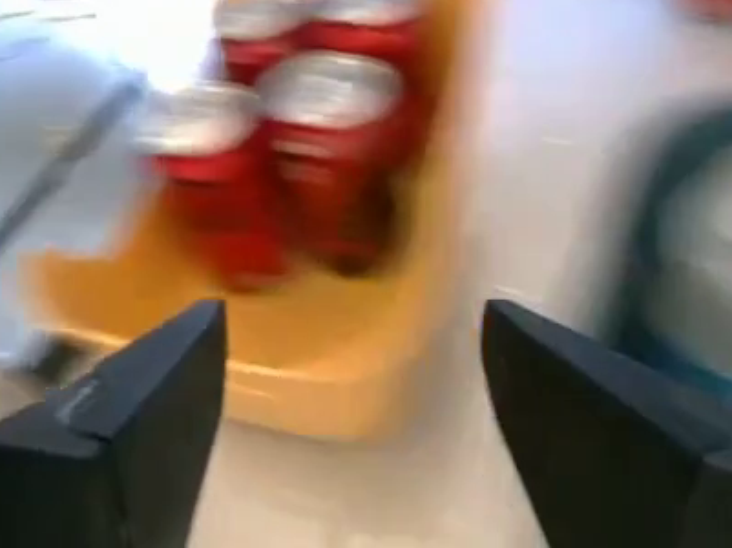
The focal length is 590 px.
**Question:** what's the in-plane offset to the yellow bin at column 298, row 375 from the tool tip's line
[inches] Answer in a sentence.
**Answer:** You point straight at the yellow bin at column 298, row 375 after moving 0.2 in to the left and 2.4 in down.

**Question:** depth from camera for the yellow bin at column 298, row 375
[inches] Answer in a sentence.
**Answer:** The distance from the camera to the yellow bin at column 298, row 375 comes out to 7.9 in.

